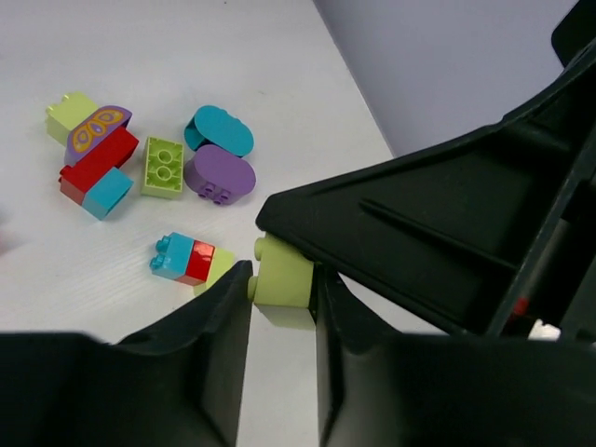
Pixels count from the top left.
| the yellow-green brick near column 164, row 155 grip opening | 0.031 m. |
| the yellow-green brick near column 164, row 155 compared to the pale yellow-green lego near column 65, row 115, nearer | The pale yellow-green lego. |
| the yellow-green brick near column 164, row 155 size along longest axis | 0.050 m. |
